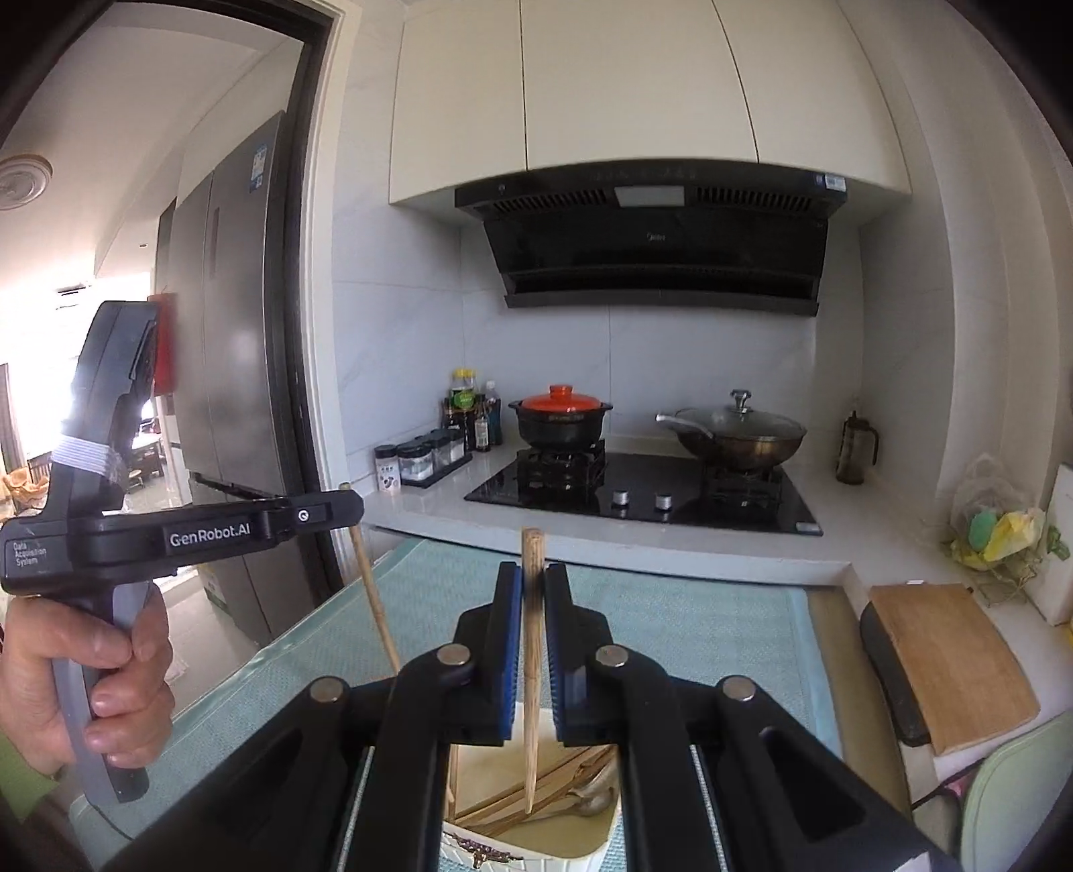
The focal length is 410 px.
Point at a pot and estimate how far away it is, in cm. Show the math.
Location: (560, 419)
Edge pixels: (516, 413), (602, 421)
Size in the image = sqrt((602 - 516)^2 + (421 - 413)^2) = 86 px
True size ≈ 20.4 cm
Depth = focal length * true size / size in the image = 410 * 20.4 / 86 = 97.3 cm
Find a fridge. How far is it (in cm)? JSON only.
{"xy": [225, 246], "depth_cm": 79.8}
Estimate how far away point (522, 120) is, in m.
0.69
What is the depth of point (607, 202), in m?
0.82
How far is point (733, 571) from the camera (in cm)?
62.2
